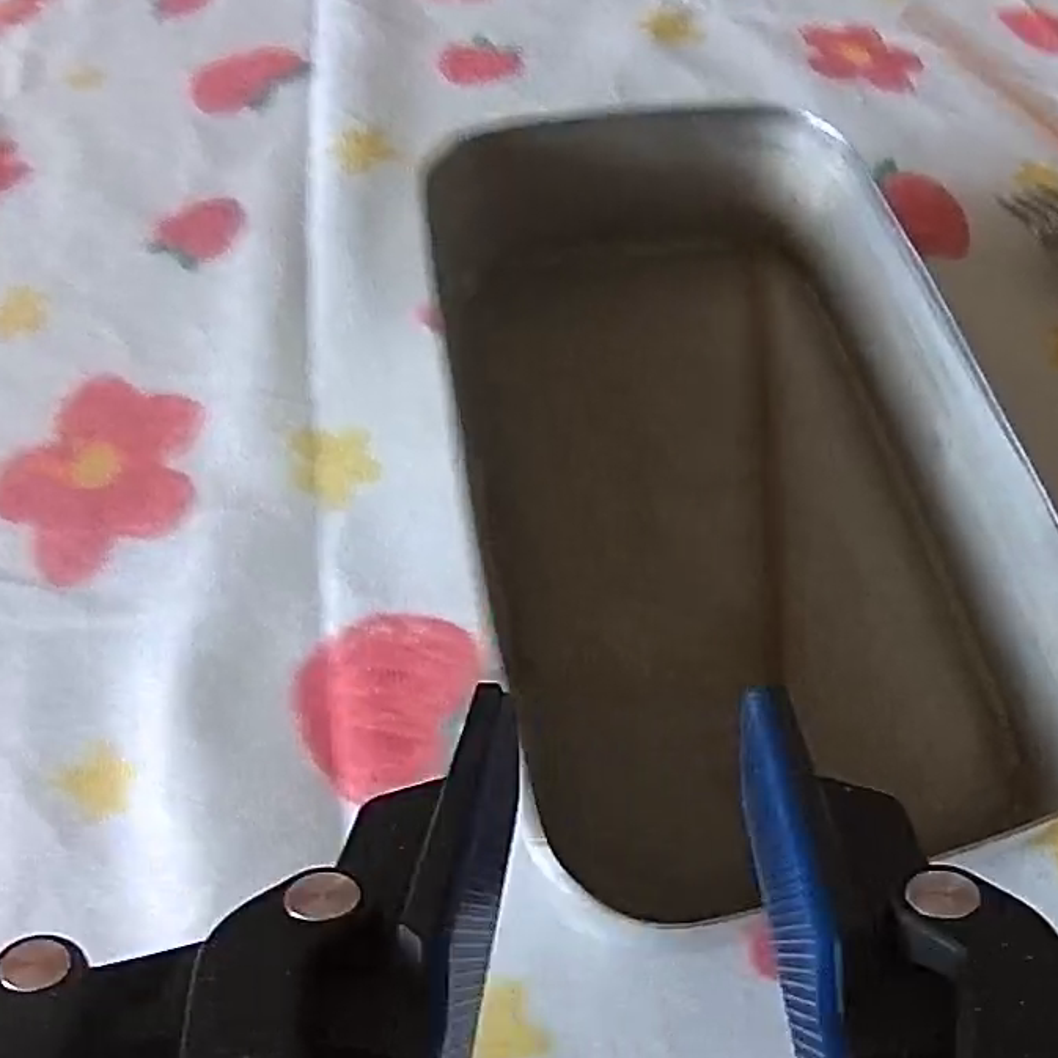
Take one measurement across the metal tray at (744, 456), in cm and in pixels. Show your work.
Physical size ≈ 13.3 cm
Opposite edges: (478, 546), (1020, 448)
Apparent size = sqrt((1020 - 478)^2 + (546 - 448)^2) = 551 px
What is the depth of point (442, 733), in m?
0.21
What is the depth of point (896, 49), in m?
0.40
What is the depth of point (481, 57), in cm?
36.9
